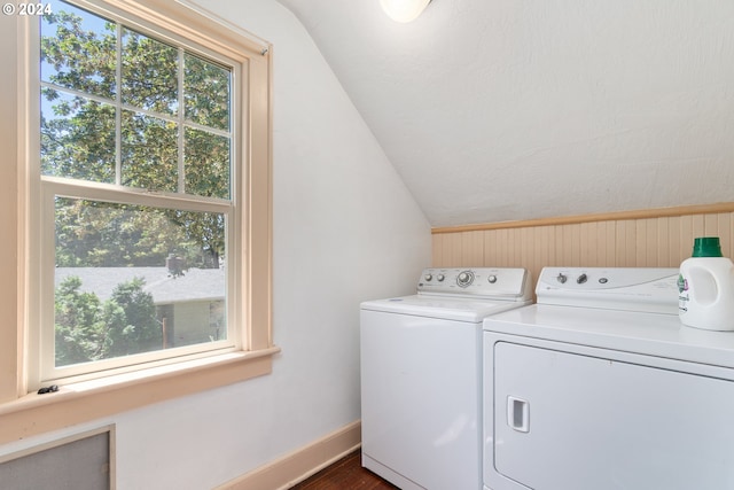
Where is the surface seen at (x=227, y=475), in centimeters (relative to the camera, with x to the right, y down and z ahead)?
(-58, 96, 136)

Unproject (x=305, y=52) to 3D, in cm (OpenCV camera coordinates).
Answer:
(-32, -99, 168)

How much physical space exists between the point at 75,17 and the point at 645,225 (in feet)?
8.05

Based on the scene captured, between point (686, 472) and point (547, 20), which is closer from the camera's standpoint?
point (686, 472)

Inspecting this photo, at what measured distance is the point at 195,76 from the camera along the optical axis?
1384 mm

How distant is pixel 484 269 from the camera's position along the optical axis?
1.84 m

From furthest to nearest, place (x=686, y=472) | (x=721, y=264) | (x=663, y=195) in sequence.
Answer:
(x=663, y=195) > (x=721, y=264) > (x=686, y=472)

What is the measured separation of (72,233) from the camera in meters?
1.09

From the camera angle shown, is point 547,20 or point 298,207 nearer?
point 547,20

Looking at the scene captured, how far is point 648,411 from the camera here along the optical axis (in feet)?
2.97

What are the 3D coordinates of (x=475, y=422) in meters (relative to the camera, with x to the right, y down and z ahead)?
(0.42, 0.68, 1.26)

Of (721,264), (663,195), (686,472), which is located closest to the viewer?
(686,472)

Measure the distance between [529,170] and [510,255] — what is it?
551 millimetres

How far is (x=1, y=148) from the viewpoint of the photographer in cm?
93

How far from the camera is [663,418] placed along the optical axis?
34.9 inches

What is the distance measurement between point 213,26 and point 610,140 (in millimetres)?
1737

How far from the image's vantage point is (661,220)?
60.1 inches

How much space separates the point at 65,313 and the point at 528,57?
1934mm

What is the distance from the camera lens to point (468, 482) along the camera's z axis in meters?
1.28

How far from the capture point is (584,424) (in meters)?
1.01

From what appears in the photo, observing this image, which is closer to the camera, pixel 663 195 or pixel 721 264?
pixel 721 264

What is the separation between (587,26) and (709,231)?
1.03 meters

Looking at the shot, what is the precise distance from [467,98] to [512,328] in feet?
3.52
